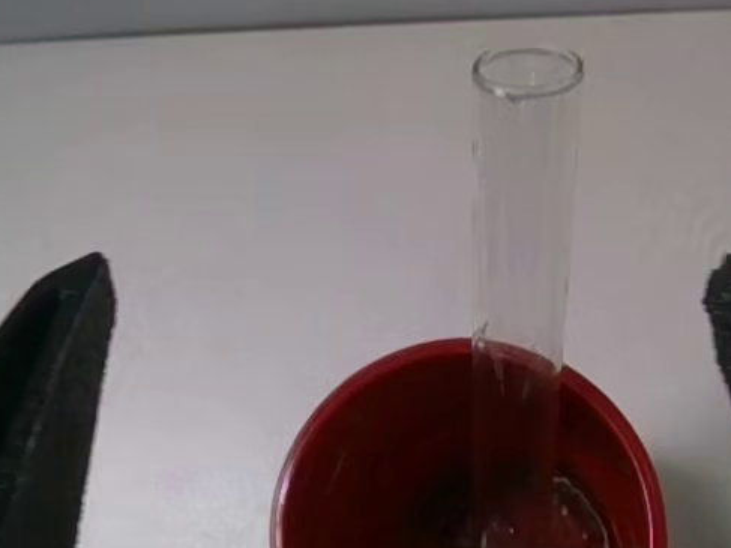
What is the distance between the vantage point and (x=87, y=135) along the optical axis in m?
0.379

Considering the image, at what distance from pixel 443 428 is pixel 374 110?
0.141 m

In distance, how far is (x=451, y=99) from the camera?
349 mm

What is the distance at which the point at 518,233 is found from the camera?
0.599ft

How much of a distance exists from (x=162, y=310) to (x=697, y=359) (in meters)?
0.179

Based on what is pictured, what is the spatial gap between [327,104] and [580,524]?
0.577ft

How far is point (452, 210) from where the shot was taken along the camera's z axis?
1.090 feet

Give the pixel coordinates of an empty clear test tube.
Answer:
(527,203)

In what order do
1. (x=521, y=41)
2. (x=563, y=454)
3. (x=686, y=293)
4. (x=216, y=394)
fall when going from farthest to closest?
(x=521, y=41) > (x=216, y=394) > (x=686, y=293) > (x=563, y=454)

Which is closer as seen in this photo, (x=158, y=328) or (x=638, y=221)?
(x=638, y=221)

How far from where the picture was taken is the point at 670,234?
312mm

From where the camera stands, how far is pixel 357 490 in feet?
0.809

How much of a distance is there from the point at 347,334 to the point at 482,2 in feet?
0.418

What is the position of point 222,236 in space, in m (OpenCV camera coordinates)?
(-0.052, -0.013, 0.349)

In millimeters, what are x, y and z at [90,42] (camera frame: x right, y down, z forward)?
(-113, -94, 397)

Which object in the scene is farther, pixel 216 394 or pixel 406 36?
pixel 406 36

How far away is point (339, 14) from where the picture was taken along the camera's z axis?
365 mm

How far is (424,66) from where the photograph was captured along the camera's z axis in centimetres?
35.6
